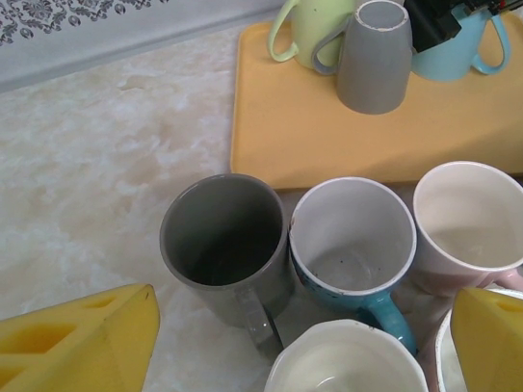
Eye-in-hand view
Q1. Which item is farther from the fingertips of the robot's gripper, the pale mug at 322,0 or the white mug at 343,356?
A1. pale mug

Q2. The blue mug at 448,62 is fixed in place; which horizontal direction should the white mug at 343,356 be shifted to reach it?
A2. right

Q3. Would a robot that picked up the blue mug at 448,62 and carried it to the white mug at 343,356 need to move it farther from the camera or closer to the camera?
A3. closer

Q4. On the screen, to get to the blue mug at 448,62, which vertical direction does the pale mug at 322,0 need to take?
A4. down

